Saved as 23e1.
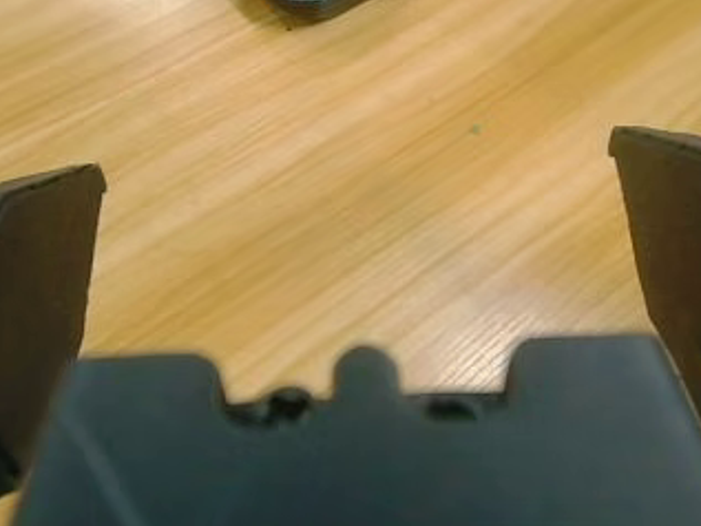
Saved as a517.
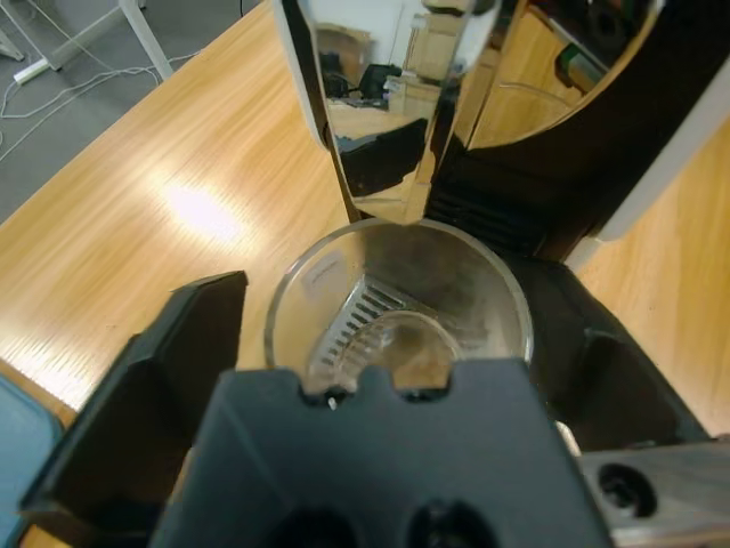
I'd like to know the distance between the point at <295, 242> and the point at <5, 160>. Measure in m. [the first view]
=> Roughly 0.163 m
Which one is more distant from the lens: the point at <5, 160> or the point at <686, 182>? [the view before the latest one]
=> The point at <5, 160>
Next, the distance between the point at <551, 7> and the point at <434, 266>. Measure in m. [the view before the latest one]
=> Roughly 0.220 m
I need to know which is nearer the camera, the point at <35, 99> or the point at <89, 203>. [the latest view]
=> The point at <89, 203>
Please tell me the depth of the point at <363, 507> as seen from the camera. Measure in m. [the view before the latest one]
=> Roughly 0.049 m
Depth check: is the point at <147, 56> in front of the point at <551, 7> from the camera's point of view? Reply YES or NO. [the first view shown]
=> YES
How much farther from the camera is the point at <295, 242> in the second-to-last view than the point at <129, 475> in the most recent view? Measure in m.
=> 0.289 m
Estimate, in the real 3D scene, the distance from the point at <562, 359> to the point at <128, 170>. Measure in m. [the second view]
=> Roughly 0.363 m
